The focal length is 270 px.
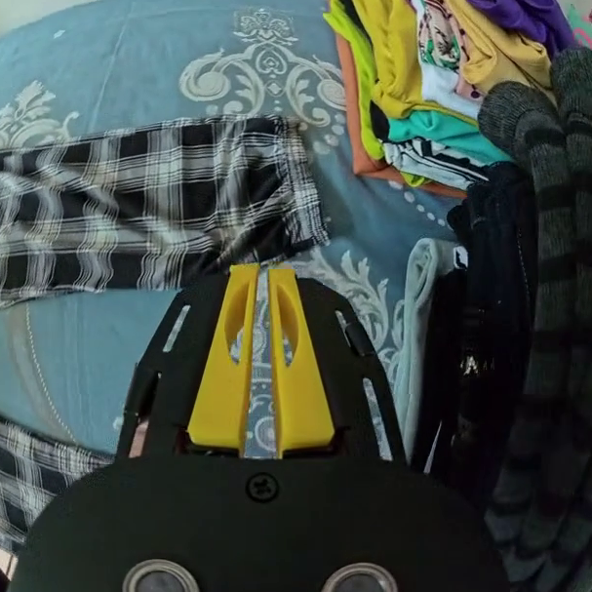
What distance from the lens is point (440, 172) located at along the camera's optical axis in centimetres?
25.6

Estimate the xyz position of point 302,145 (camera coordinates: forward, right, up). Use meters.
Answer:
(0.278, 0.011, 0.166)

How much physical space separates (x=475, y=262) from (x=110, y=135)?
39.4 centimetres

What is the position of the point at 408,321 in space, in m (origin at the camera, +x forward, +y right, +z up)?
(0.245, 0.104, -0.024)

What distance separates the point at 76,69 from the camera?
236 mm

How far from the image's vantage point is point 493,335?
158 millimetres

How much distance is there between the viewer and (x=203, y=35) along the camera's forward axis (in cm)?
28.1

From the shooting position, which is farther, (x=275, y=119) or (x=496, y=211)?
(x=275, y=119)

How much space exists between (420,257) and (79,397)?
360mm

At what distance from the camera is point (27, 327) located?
0.20 meters

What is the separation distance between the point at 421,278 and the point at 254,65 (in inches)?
13.63

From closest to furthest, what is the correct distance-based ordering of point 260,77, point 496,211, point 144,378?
1. point 144,378
2. point 496,211
3. point 260,77

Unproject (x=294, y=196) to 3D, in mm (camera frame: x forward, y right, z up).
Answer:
(263, -1, 99)

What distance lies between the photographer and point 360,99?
25.6 cm

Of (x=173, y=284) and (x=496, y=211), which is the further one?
(x=173, y=284)

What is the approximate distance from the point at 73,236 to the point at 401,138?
342mm

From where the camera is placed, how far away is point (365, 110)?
253mm

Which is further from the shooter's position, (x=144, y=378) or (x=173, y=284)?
(x=173, y=284)

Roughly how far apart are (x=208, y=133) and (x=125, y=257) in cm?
16.7

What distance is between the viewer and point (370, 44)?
0.823 ft

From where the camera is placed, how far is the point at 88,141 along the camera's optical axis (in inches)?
9.29

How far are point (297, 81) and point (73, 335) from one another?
16.25 inches

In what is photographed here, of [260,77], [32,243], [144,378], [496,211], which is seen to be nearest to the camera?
[144,378]
